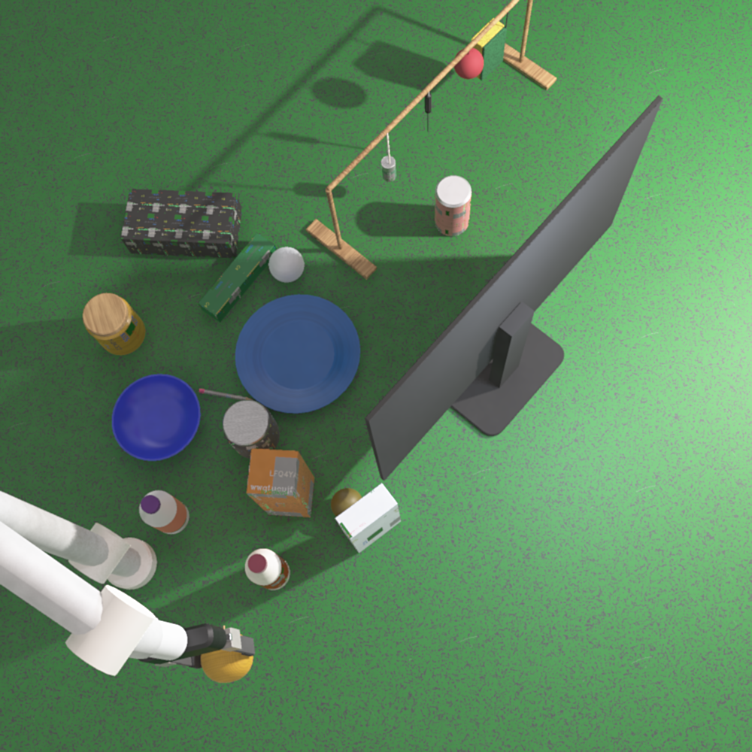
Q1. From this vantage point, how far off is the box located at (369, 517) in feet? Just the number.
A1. 4.6

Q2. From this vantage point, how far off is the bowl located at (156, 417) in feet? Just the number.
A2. 5.5

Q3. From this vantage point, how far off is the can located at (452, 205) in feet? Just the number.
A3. 5.4

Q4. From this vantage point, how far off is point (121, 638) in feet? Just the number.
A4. 3.1

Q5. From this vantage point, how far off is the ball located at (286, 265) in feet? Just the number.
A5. 5.5

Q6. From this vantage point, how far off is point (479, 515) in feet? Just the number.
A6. 5.2

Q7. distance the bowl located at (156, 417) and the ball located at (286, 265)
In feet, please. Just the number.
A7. 1.2

